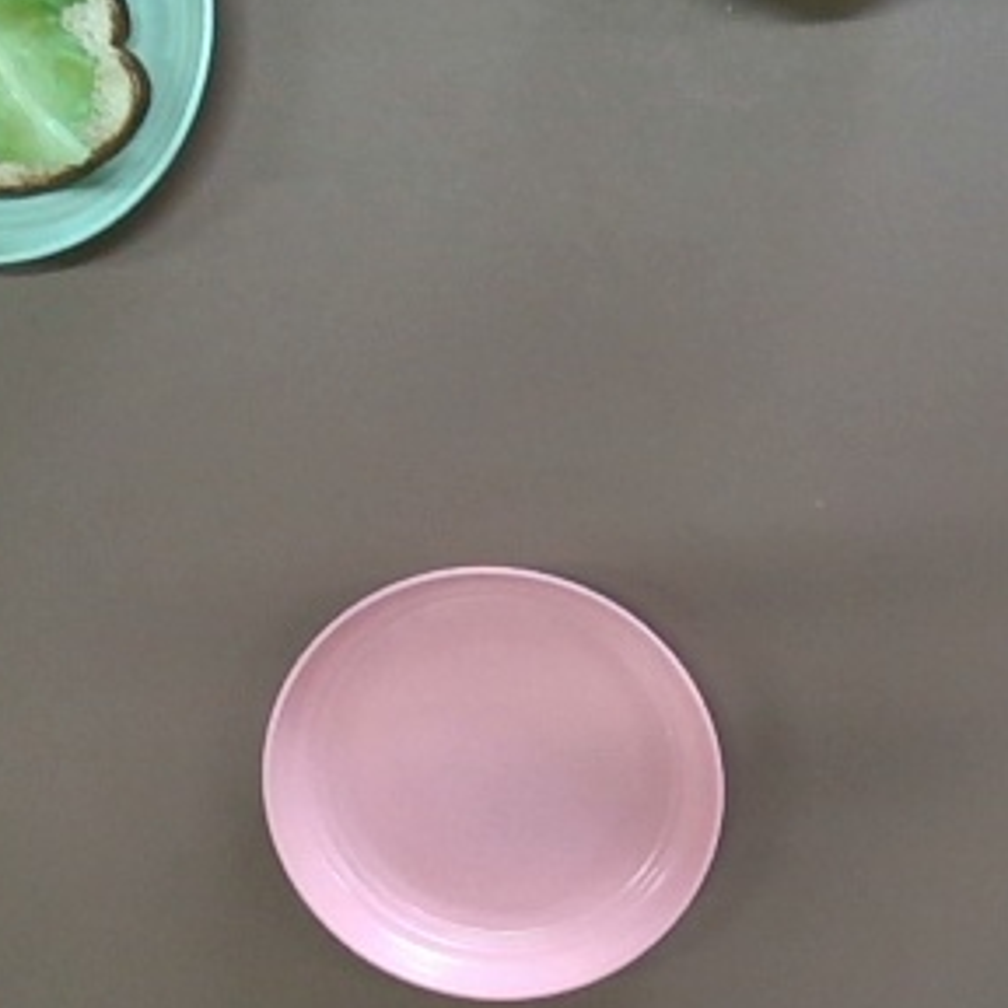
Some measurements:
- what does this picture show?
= an empty pink plate on a grey-brown surface, with part of a teal plate holding what looks like bread and something green in the top left corner.
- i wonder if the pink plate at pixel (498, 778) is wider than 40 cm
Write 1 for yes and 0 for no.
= 0
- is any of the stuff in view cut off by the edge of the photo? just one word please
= yes
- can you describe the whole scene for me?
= a round pink plate with nothing on it sits near the bottom of the view on a plain grey-brown surface. in the top left corner there's part of a teal plate with a bread-like slice and something green on it. a bit of a dark brownish object just peeks in at the top right.
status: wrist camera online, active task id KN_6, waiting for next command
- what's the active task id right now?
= it's KN_6
